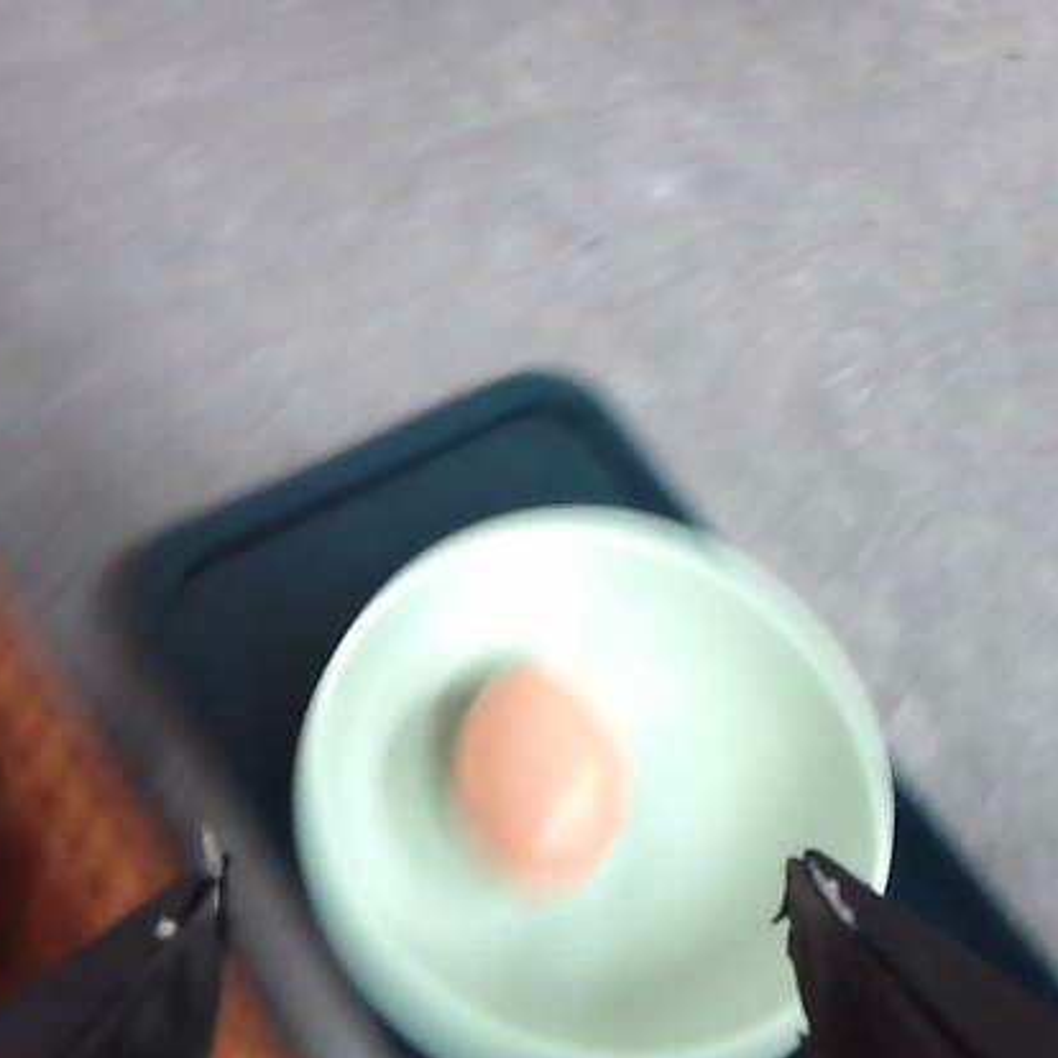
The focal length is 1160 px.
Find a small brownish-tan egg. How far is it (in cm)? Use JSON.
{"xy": [537, 773], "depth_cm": 31.6}
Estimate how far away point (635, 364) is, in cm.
39.7
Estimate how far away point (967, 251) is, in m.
0.449
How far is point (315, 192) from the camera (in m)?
0.405
